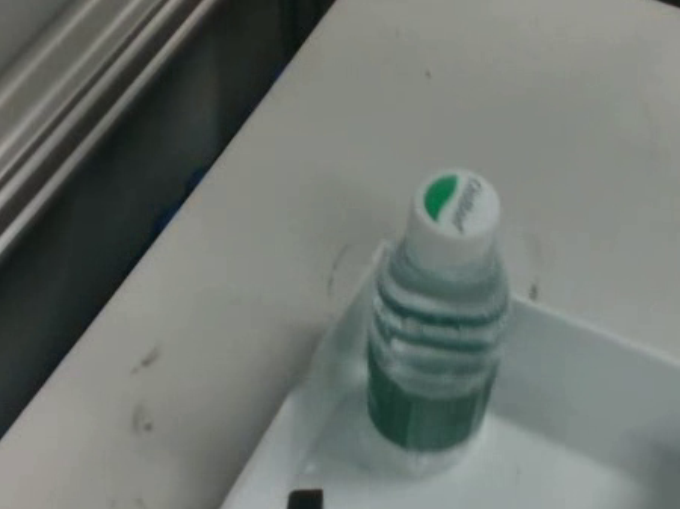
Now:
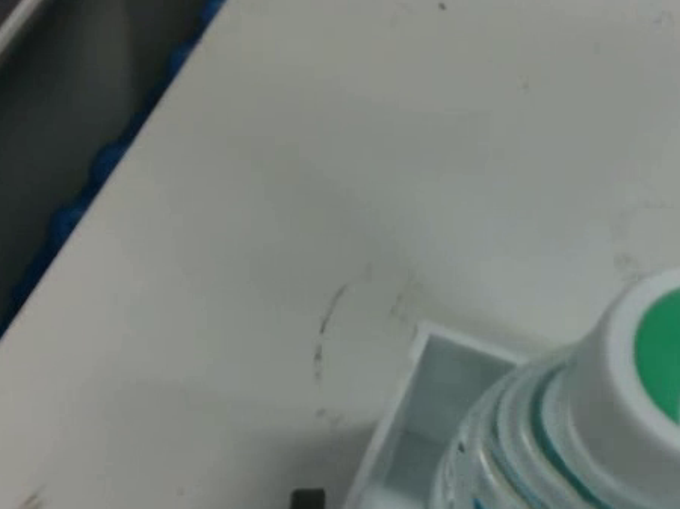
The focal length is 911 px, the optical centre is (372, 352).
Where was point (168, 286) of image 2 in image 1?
[240, 238]
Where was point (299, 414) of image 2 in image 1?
[316, 315]
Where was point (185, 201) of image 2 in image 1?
[253, 189]
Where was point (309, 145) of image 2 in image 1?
[334, 158]
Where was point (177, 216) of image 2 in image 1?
[248, 197]
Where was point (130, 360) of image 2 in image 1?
[214, 279]
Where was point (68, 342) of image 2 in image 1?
[178, 267]
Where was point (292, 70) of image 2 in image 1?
[327, 111]
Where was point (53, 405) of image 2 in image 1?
[167, 302]
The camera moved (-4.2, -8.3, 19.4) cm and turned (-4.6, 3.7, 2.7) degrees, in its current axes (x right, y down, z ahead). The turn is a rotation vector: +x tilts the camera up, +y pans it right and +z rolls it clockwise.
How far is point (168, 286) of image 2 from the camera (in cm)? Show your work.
In image 1: (240, 238)
Lens distortion: small
With the camera's turn undone = (240, 238) rotated by (4.6, -3.7, -2.7) degrees = (170, 169)
Shift in y = 169 - 286 = -117 px
Pixels from centre = 169 - 352 = -183 px
Depth = (focal length * move down - pixels from centre * move ahead) / shift = (911 * (-8.3) - (-183) * 19.4) / (-117) = (-7561.3 - (-3550.2)) / (-117) = -4011.1 / (-117) = 34.3 cm
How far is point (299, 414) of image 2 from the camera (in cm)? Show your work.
In image 1: (316, 315)
Lens distortion: small
With the camera's turn undone = (316, 315) rotated by (4.6, -3.7, -2.7) degrees = (253, 245)
Shift in y = 245 - 414 = -169 px
Pixels from centre = 245 - 352 = -107 px
Depth = (focal length * move down - pixels from centre * move ahead) / shift = (911 * (-8.3) - (-107) * 19.4) / (-169) = (-7561.3 - (-2075.8)) / (-169) = -5485.5 / (-169) = 32.5 cm
